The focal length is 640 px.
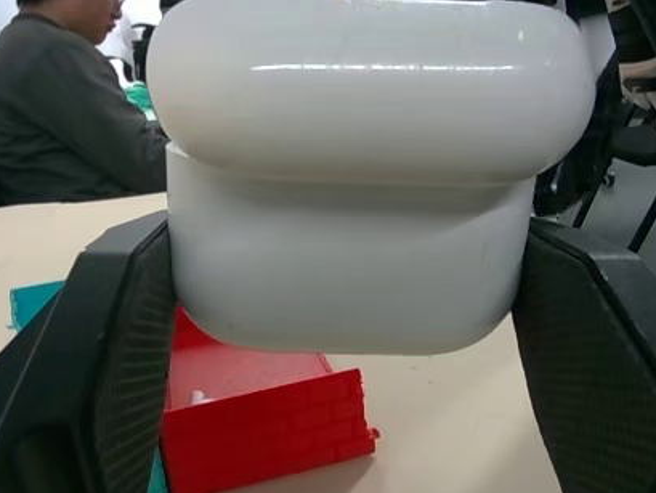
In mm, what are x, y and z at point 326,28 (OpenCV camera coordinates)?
(0, -27, 75)

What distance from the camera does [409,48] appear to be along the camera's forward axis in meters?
0.074

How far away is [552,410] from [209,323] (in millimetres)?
47

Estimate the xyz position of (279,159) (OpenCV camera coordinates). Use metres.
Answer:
(-0.006, -0.011, 0.075)

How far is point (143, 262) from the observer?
3.07 inches

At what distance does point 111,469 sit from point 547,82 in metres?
0.066

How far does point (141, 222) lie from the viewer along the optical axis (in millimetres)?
91

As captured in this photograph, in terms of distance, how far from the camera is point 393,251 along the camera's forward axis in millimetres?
85

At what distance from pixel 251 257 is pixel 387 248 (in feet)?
0.060

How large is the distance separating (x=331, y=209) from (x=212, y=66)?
2.4 centimetres

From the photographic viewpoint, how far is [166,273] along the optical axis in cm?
8.8

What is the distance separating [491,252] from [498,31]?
1.12 inches

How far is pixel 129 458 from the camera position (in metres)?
0.071

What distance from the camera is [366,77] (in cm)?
7.2

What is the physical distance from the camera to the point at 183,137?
7.7cm

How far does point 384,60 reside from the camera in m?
0.073

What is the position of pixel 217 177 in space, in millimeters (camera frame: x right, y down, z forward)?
(-15, -9, 82)

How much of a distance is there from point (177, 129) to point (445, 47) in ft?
0.112
